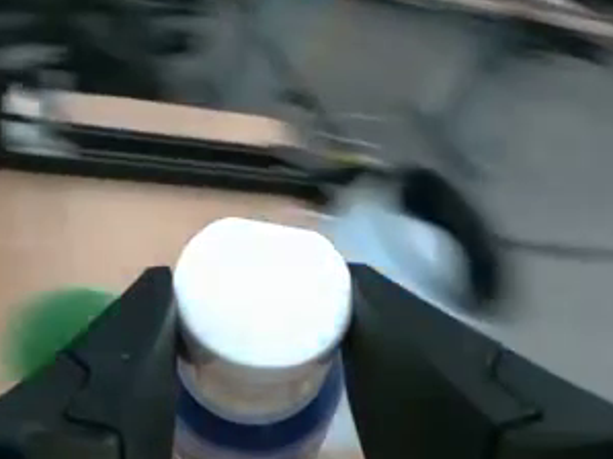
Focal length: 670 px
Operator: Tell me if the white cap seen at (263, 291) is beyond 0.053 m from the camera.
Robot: Yes.
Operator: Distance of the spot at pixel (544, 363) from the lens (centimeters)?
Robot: Approximately 203.9 cm.
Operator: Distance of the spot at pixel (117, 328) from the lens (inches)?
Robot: Approximately 3.1 in.
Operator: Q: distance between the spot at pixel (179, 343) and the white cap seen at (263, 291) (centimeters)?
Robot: Approximately 1.4 cm.
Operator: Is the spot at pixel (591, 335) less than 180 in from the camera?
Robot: Yes.
